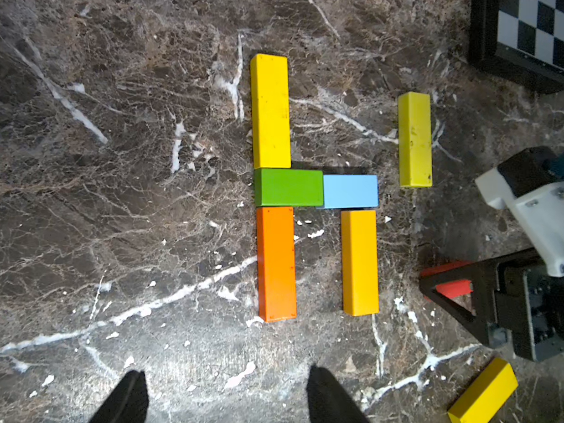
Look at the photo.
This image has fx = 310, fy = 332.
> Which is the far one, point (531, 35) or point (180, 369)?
point (531, 35)
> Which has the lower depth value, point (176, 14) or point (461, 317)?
point (176, 14)
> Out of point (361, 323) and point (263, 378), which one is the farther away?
point (361, 323)
